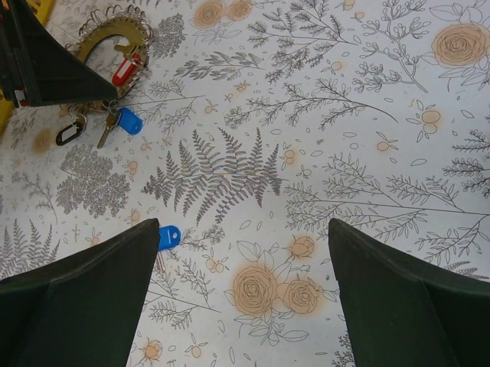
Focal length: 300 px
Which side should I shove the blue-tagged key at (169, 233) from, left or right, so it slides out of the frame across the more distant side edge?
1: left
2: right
1
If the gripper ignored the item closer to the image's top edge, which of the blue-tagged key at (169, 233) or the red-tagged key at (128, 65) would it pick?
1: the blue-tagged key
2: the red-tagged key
1
